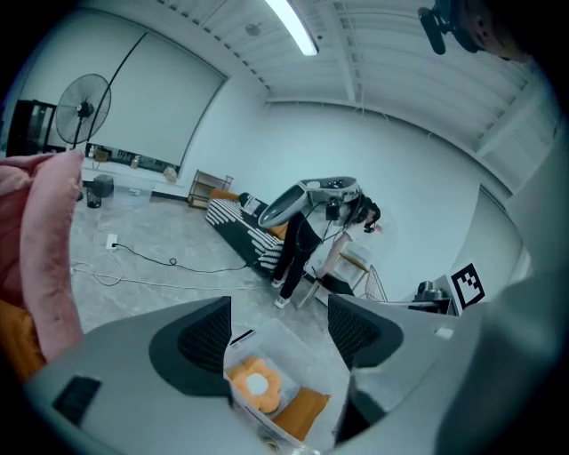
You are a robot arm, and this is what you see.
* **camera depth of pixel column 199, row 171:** 2.28 m
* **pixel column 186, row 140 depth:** 1.95 m
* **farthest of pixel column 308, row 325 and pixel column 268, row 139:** pixel column 268, row 139
